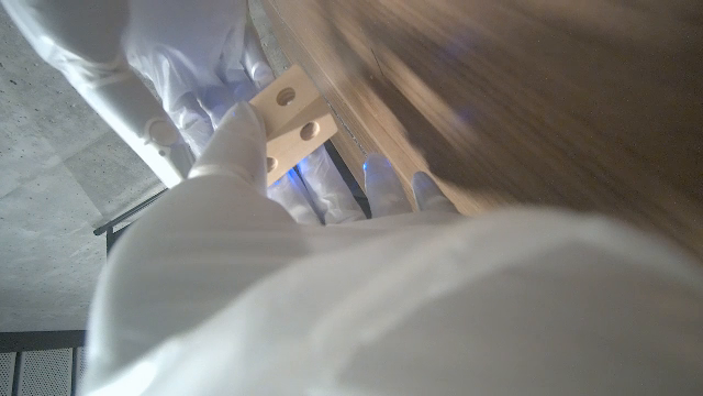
What is the depth value of the point at (568,23) in millimetres? I'd estimate 70 millimetres.
Can you estimate how far the point at (79,149) is from the point at (65,353) in millimetres? Looks like 1118 millimetres.
Please tell me the depth of the point at (293,76) as seen from the camera. Use millimetres. Estimated at 134 millimetres.
What's the depth to the point at (86,173) in millimetres? Close to 730 millimetres.
